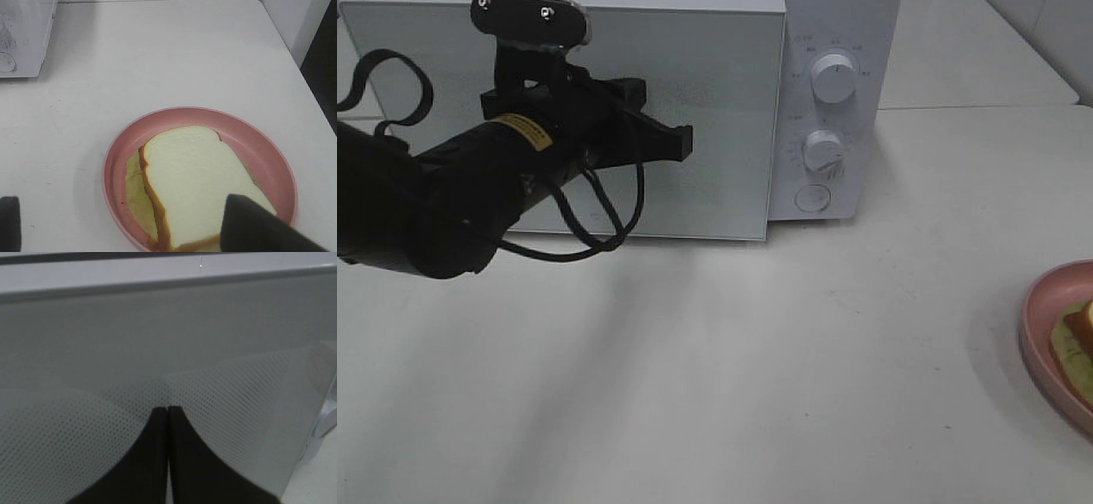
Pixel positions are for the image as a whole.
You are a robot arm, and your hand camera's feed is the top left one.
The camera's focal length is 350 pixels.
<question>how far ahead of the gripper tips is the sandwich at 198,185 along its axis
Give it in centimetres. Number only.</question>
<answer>20.8</answer>
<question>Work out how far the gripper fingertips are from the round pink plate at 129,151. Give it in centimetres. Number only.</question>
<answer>31.5</answer>
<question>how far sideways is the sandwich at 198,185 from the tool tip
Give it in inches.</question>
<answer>right 3.2</answer>
